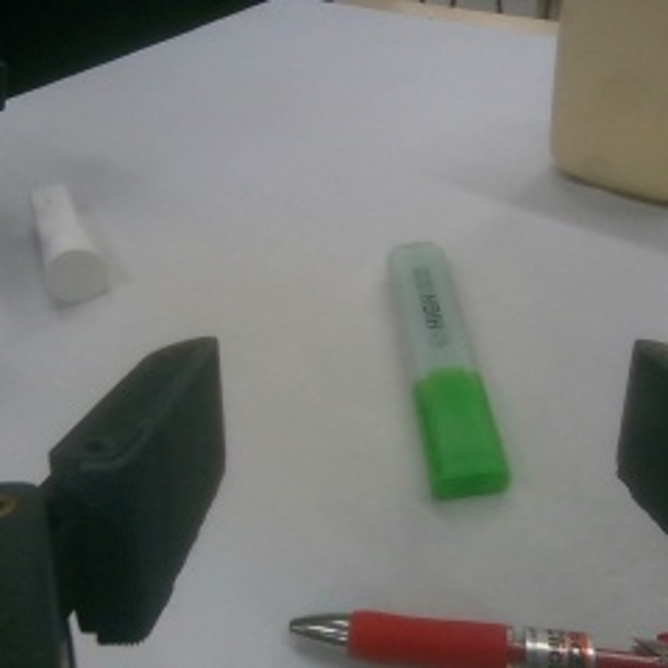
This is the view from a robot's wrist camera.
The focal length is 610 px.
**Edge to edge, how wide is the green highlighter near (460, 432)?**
Approximately 21 millimetres

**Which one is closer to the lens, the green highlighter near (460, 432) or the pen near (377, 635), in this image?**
The pen

